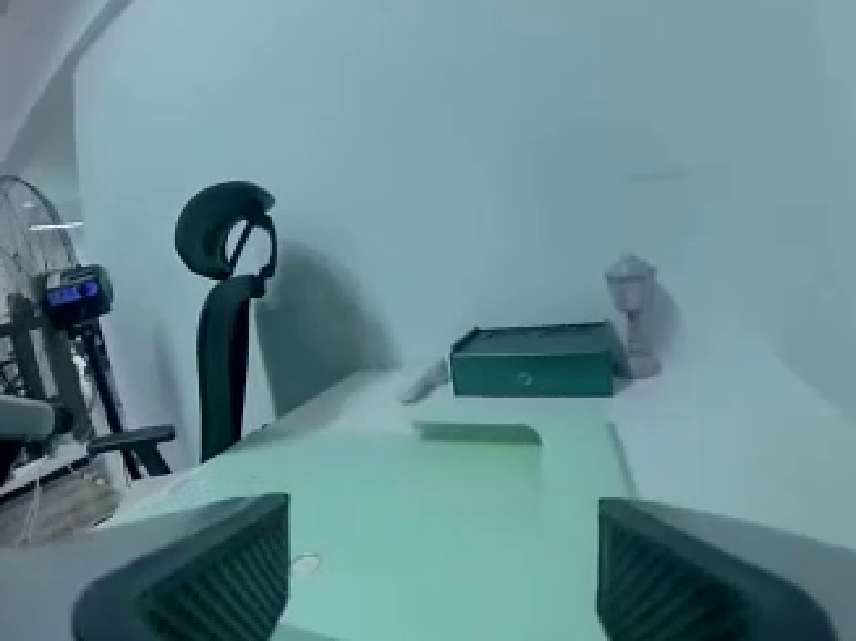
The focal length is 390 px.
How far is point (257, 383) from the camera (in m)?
1.016
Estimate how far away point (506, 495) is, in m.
0.343
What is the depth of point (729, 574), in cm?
4.6
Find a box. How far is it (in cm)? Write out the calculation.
Pixel: (524, 359)
Edges: (451, 359), (613, 359)
Size in the image = 613 - 451 = 162 px
Real size ~ 24.0 cm
Distance = focal length * real size / size in the image = 390 * 24.0 / 162 = 57.8 cm
